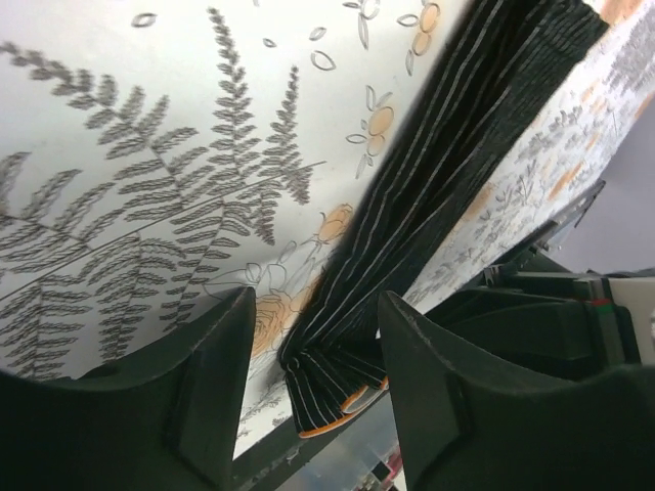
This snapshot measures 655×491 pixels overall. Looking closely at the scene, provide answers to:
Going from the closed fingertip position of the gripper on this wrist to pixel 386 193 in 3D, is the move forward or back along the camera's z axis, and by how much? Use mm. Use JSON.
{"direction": "forward", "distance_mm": 22}

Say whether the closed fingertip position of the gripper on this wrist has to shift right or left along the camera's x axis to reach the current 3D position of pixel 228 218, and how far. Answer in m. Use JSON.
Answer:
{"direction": "left", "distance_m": 0.026}

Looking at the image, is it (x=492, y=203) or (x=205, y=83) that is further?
(x=492, y=203)

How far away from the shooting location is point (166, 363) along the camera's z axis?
7.9cm

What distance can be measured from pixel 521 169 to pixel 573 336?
18.0cm

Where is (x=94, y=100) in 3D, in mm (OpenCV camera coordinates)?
(-45, -30, 79)

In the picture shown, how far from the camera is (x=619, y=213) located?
2.131 feet

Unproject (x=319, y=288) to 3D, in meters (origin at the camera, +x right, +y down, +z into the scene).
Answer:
(0.000, 0.019, 0.188)

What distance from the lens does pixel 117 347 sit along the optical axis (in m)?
0.12

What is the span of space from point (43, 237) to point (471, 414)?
0.09 metres

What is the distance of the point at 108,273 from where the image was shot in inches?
4.10

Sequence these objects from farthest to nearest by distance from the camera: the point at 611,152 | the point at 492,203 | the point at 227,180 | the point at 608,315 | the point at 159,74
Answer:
the point at 611,152, the point at 492,203, the point at 608,315, the point at 227,180, the point at 159,74

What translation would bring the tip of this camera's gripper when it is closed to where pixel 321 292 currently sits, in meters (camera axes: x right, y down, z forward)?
(0.002, 0.002, 0.038)

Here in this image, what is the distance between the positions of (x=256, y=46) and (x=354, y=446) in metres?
0.48

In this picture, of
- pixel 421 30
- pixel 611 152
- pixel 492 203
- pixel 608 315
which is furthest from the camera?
pixel 611 152

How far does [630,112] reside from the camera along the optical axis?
0.48m

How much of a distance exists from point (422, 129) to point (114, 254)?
0.12m

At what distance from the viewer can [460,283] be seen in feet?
1.23

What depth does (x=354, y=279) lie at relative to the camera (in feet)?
0.62

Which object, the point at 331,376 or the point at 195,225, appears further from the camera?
the point at 331,376

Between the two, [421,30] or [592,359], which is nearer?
[421,30]

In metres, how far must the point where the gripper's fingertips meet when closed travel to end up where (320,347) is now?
0.07

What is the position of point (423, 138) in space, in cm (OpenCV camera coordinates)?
(4.2, -4.5, 16.3)

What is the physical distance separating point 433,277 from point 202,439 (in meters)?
0.24

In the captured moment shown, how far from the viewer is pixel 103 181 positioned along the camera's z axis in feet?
0.29

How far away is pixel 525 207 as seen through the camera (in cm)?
38.5

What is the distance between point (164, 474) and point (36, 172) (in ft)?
0.21
